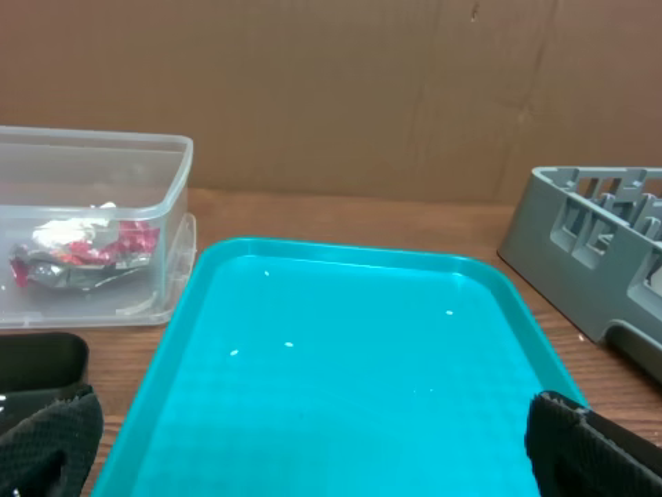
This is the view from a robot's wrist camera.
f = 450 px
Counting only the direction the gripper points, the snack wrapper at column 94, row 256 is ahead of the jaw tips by 21.1cm.
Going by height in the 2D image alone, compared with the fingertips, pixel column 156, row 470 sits lower.
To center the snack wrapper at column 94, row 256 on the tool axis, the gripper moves 15.7cm to the left and 7.1cm down.
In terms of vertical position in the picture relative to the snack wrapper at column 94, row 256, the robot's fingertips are further down.
